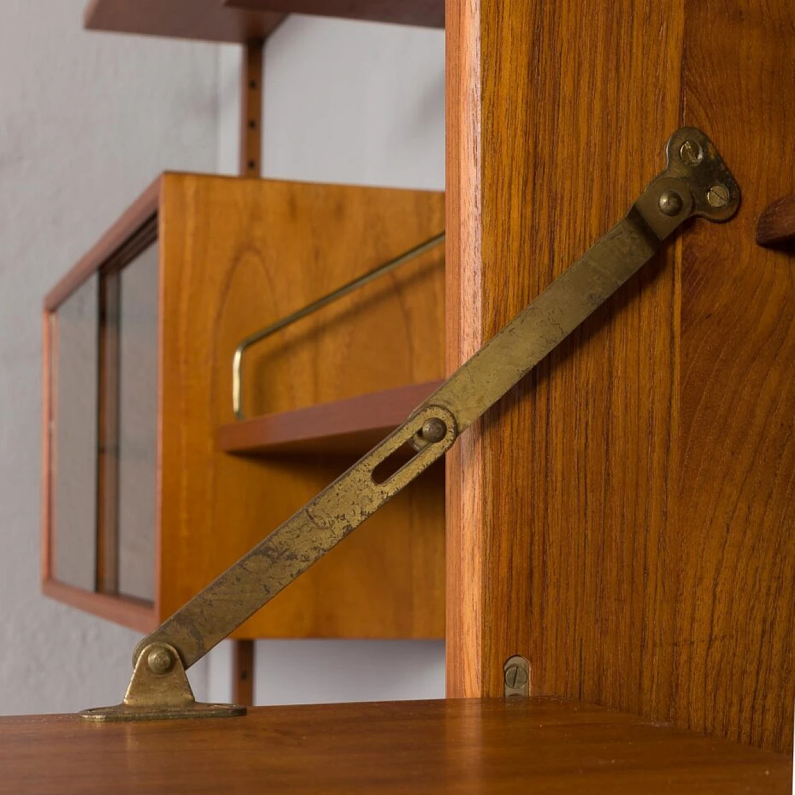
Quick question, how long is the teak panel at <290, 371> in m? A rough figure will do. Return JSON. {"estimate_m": 0.4}
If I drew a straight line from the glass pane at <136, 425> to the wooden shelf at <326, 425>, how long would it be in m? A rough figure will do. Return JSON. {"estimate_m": 0.4}
